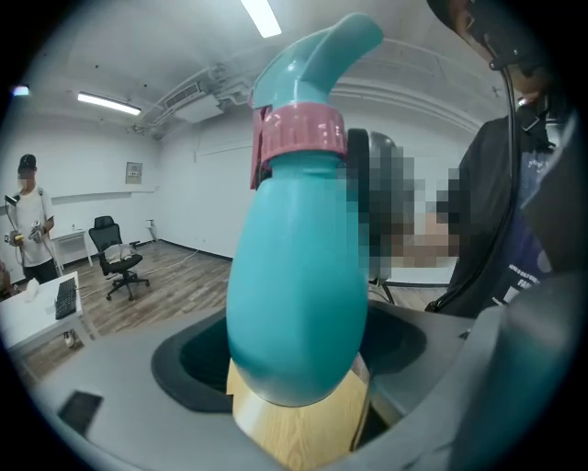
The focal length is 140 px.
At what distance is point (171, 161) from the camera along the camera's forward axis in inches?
109.00

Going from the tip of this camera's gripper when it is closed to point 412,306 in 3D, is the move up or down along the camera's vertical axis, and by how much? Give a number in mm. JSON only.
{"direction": "down", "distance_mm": 1048}

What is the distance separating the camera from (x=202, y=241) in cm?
288.2

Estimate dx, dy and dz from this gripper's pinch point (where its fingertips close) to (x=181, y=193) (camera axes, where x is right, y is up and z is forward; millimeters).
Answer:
(-2771, 998, 2704)

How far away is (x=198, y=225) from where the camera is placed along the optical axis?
9.269 feet

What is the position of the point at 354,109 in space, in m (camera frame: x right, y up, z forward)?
(1.013, 2.029, 1.745)

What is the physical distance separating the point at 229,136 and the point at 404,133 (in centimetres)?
319.9

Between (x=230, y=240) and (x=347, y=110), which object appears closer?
(x=347, y=110)

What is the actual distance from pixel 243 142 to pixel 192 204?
5.989ft

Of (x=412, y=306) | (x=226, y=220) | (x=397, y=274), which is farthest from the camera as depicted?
(x=226, y=220)

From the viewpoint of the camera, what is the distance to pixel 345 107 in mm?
1764

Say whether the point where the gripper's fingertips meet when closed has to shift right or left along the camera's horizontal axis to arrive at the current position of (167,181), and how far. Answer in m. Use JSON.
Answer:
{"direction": "left", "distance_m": 3.457}

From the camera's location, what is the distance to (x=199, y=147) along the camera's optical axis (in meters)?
2.486

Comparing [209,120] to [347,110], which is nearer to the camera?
[347,110]

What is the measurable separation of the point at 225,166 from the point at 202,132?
120.1cm

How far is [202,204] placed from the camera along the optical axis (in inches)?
106.23

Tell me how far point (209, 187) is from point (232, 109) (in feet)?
5.614

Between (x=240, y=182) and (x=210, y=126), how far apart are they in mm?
1632

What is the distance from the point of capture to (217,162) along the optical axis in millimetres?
2444

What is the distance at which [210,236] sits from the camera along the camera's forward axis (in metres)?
2.792

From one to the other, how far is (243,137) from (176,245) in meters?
3.287

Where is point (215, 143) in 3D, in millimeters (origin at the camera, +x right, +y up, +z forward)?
(-1627, 1840, 2387)

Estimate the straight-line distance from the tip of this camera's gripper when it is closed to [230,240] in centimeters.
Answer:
288.7

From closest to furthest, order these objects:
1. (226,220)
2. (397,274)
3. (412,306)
1. (412,306)
2. (397,274)
3. (226,220)

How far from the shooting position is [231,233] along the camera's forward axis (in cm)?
264.3

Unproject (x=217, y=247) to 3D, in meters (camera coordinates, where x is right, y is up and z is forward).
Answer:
(-1.668, -0.355, 2.808)

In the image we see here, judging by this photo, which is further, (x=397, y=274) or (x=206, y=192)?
(x=206, y=192)
